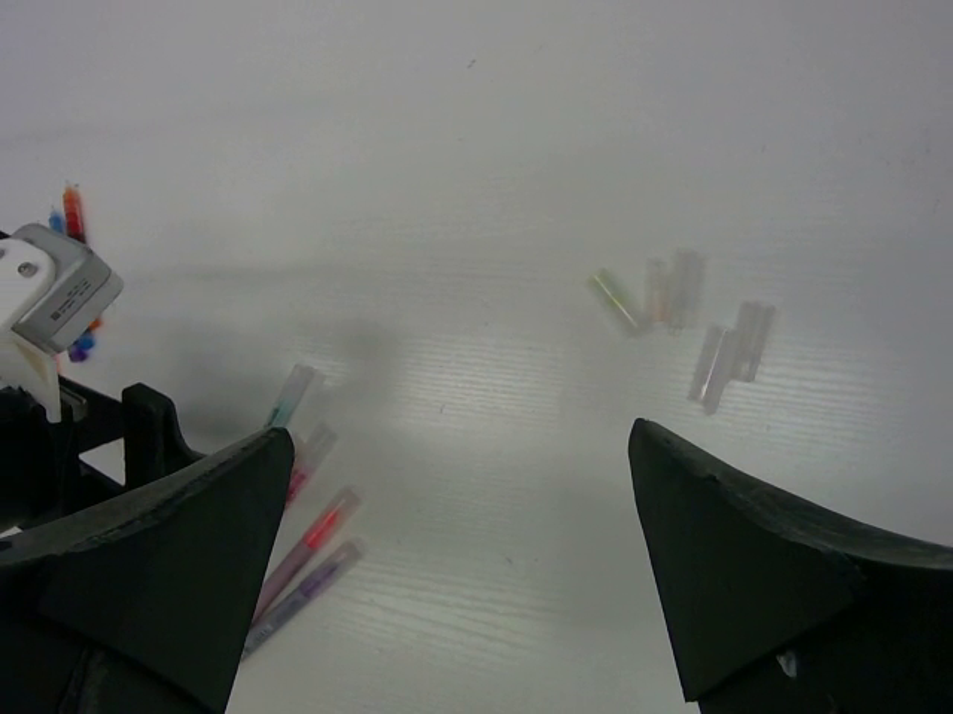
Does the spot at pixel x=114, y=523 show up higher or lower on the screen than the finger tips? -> Lower.
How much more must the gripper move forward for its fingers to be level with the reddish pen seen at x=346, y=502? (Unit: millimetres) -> 79 mm.
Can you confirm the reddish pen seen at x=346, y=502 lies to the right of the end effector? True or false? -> False.
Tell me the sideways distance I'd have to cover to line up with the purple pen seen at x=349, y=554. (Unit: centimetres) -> Left: 7.1 cm.
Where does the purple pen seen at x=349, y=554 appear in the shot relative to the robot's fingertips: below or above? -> Below.
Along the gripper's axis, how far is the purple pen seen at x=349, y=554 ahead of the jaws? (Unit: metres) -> 0.053 m.
